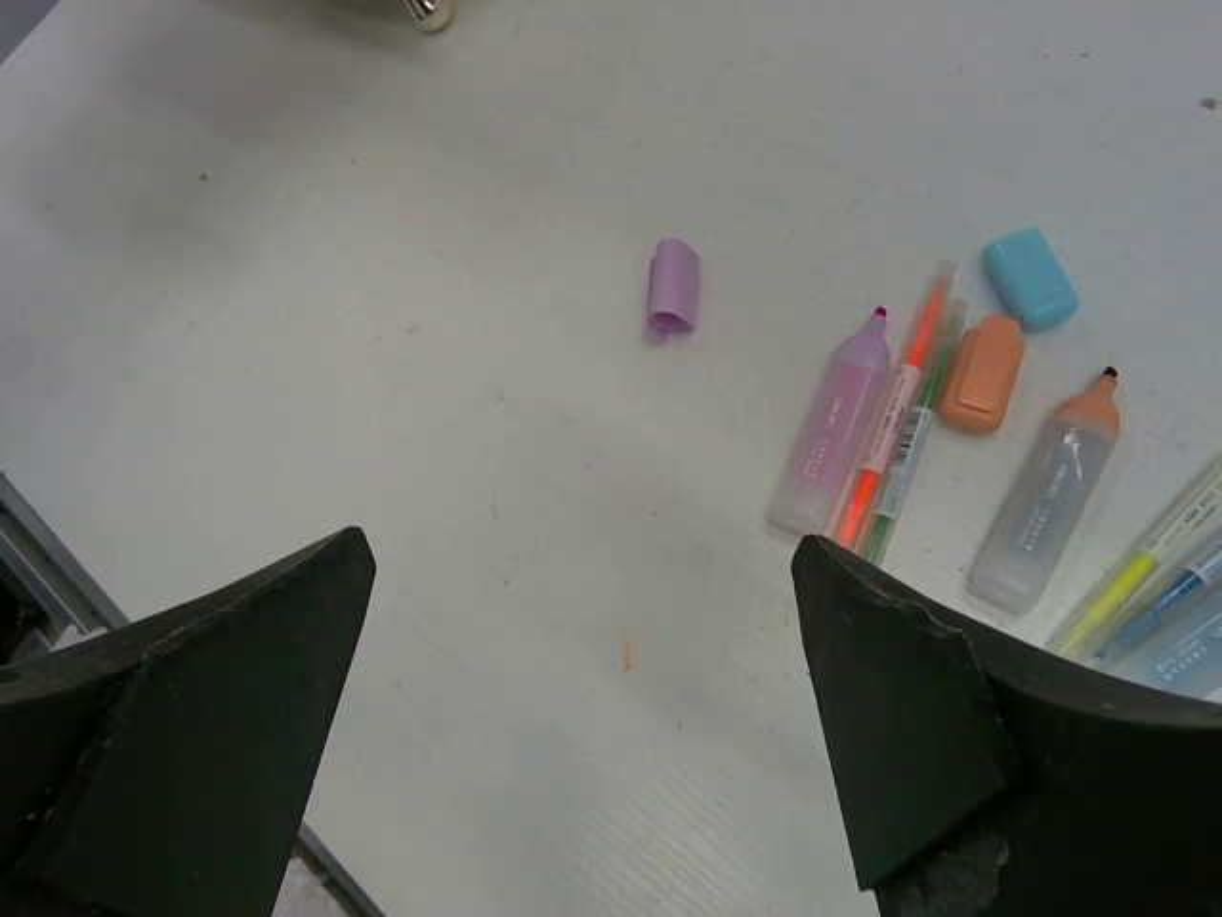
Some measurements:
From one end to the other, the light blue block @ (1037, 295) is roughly 42 mm.
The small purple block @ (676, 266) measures 23 mm across.
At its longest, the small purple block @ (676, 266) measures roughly 42 mm.
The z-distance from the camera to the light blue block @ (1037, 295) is 294 mm.
